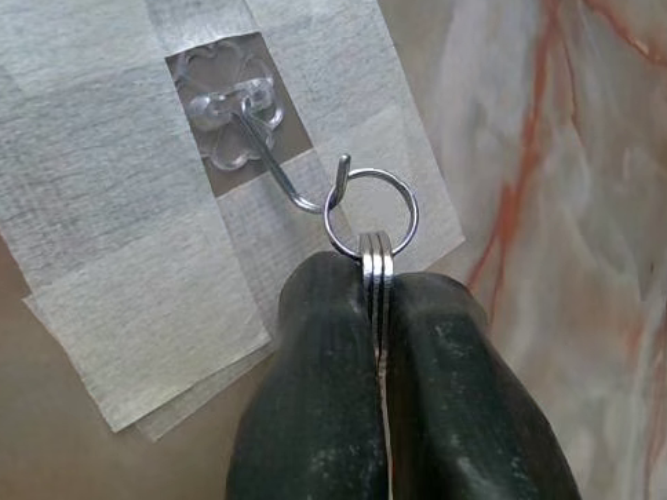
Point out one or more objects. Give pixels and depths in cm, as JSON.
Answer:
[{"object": "keys", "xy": [374, 262], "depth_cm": 11.1}]

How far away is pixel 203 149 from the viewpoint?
0.106 m

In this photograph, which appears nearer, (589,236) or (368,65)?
(368,65)

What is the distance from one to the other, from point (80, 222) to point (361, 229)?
6.2 centimetres

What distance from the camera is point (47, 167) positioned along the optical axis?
89 mm

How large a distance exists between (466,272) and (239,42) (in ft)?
0.295

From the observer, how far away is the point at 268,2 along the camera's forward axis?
112mm

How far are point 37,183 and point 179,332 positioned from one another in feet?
0.118

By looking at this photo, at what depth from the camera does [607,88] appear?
20.7 centimetres

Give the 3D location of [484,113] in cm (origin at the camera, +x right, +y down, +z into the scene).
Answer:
(4.3, -3.9, 16.0)

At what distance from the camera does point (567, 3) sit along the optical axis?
0.604 ft

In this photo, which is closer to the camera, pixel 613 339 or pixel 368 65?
pixel 368 65

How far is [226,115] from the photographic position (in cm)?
10.8

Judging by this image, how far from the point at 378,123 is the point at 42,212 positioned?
7.6cm

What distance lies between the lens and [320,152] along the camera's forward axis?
4.84 inches

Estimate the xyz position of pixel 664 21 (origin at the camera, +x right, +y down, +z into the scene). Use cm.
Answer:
(14.1, -9.7, 23.7)

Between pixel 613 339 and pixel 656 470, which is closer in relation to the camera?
pixel 613 339

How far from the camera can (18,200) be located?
8.6cm
